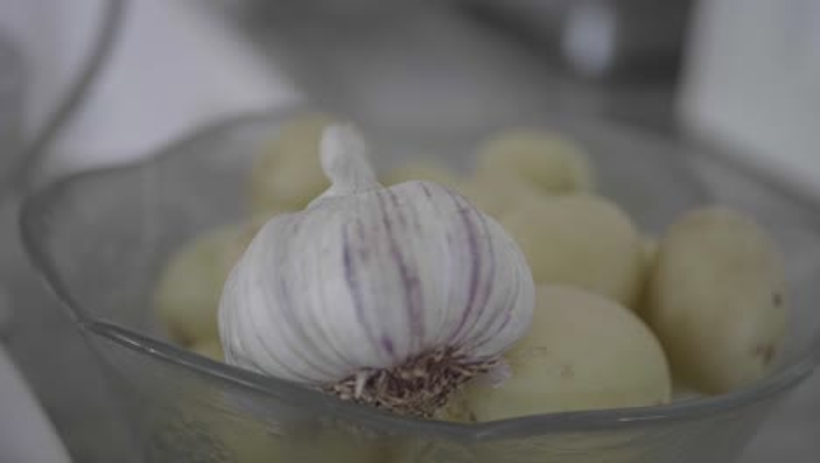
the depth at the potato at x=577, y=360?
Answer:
28.8 centimetres
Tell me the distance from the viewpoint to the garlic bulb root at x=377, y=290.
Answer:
26.1 centimetres
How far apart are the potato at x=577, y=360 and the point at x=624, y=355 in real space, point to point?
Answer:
1.1 centimetres
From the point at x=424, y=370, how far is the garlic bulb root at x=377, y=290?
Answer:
1.9 centimetres
